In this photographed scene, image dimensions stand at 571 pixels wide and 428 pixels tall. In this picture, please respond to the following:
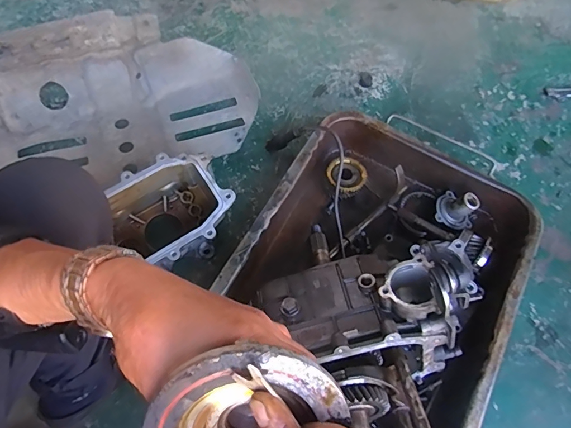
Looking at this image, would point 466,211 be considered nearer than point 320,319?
No

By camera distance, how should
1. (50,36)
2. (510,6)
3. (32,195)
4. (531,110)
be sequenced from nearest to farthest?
(32,195) < (50,36) < (531,110) < (510,6)

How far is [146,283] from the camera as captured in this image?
9.21 inches

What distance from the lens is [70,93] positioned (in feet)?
2.824

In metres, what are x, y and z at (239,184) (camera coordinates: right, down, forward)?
(-0.093, -0.060, 0.811)

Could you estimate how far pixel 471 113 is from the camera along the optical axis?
2.991 ft

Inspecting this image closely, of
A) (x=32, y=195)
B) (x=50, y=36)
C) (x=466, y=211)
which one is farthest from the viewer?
(x=50, y=36)

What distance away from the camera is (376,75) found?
94.7 centimetres

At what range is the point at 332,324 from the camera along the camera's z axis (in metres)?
0.533

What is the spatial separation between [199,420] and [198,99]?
762mm

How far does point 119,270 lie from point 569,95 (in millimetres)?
1083

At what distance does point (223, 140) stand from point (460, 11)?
0.743 metres

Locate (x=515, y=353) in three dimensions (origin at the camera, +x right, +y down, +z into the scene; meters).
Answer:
(0.407, 0.246, 0.705)

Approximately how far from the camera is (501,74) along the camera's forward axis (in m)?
0.966

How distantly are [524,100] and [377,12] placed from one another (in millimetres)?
423

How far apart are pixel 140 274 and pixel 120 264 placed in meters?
0.016

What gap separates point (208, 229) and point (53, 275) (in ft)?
1.293

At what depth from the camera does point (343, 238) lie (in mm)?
741

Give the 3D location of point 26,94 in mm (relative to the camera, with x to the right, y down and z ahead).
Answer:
(-545, -251, 839)

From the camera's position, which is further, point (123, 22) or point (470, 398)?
point (123, 22)

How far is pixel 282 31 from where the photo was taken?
3.303 ft

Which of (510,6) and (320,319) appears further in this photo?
(510,6)

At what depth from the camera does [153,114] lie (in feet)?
2.888
